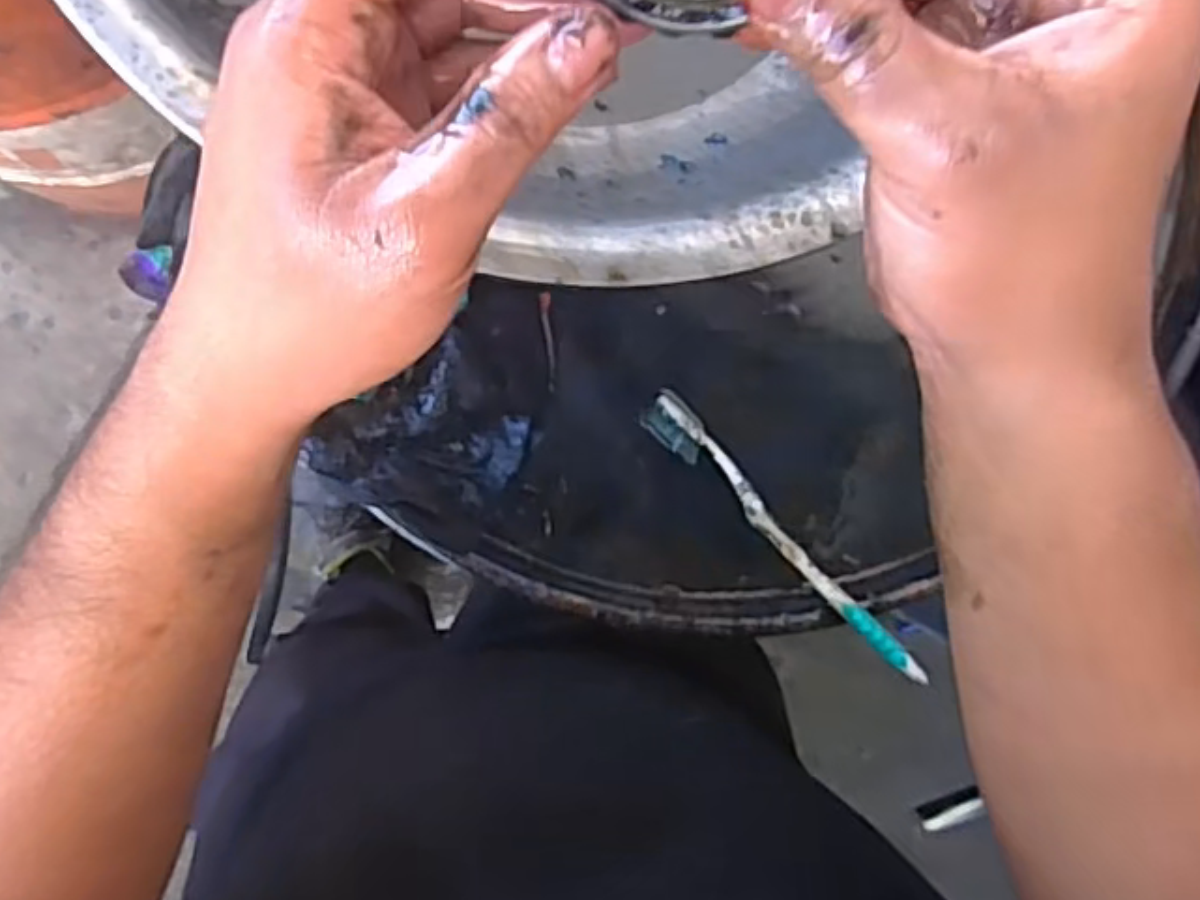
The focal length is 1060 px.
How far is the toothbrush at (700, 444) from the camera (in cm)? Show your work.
Opposite edges: (653, 403), (928, 679)
Physical size across the line of sight ≈ 19.2 cm
Size in the image = √((928 - 653)² + (679 - 403)²) = 390 px
Depth = focal length × physical size / size in the image = 1060 × 19.2 / 390 = 52.2 cm
